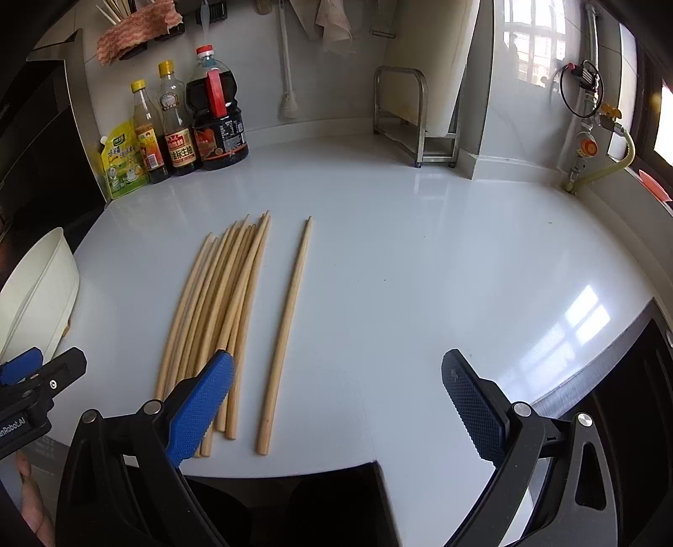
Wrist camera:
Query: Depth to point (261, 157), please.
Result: 0.442 metres
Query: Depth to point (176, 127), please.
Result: 0.362 metres
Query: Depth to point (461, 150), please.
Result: 0.358 metres
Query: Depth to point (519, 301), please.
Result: 0.199 metres
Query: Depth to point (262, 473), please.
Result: 0.124 metres
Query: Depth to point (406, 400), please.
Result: 0.153 metres
